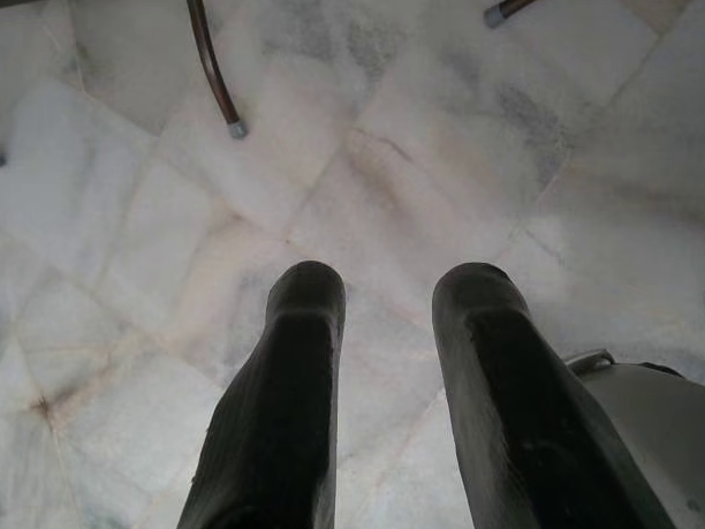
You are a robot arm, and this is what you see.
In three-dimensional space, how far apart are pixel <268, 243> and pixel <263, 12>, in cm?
34.0 cm
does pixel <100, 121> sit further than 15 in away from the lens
Yep
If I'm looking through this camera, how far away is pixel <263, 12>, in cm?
69.5 cm
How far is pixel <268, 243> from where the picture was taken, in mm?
683 mm
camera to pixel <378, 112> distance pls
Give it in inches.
25.6 in
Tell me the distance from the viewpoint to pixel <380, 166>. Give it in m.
0.648 m
